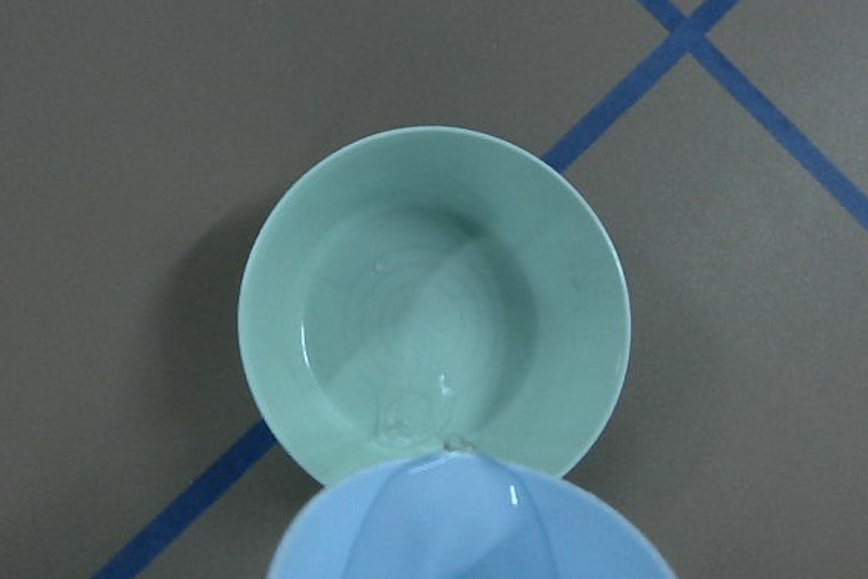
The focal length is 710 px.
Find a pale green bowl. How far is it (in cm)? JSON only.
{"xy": [435, 294], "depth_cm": 25.2}
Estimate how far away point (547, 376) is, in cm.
24.0
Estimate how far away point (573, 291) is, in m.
0.235
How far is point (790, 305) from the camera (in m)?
0.272
